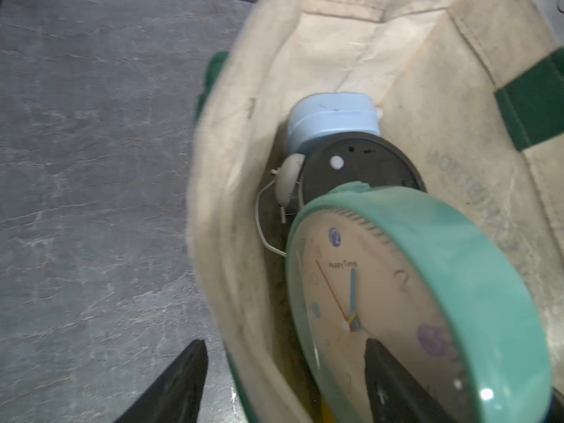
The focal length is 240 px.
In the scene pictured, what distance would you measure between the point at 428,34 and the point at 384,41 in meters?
0.034

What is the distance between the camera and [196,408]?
8.4 cm

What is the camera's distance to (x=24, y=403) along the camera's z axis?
0.766 feet

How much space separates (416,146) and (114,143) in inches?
13.68

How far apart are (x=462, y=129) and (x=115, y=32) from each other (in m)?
0.448

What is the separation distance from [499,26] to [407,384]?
185 millimetres

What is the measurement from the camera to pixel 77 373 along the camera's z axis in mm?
246

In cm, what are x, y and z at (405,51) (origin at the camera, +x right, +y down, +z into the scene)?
(9.1, -11.0, 17.3)

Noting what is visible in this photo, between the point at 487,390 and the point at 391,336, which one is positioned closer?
the point at 487,390

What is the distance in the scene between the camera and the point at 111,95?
322 millimetres

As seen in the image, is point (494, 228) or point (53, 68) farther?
point (53, 68)

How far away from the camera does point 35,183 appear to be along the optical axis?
0.923ft

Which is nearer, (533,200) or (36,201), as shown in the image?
(533,200)

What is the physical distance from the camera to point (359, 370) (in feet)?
0.346

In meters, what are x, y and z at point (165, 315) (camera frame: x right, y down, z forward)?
(-0.133, 0.111, 0.271)

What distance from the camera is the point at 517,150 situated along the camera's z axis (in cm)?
14.3

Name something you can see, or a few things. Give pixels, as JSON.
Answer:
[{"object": "teal alarm clock", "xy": [408, 293]}]

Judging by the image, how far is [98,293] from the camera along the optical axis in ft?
0.871
